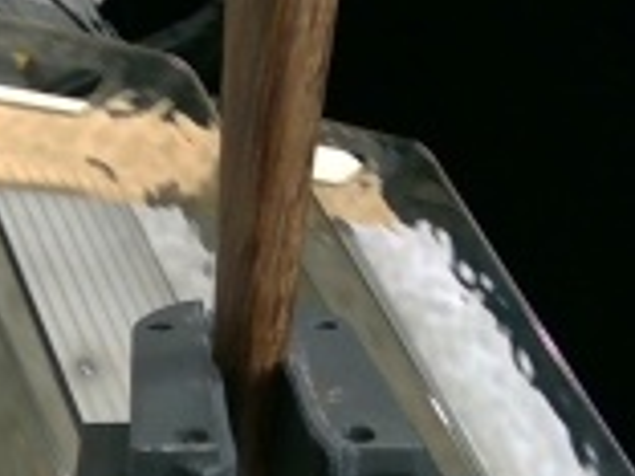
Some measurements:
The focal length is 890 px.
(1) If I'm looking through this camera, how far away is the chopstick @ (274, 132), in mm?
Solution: About 82 mm
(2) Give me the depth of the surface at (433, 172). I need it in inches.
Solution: About 22.7 in
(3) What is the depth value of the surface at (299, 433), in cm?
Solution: About 8.6 cm
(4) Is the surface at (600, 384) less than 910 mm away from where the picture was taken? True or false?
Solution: False
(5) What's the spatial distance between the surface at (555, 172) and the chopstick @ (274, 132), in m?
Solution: About 1.264 m
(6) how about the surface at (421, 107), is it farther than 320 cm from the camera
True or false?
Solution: False
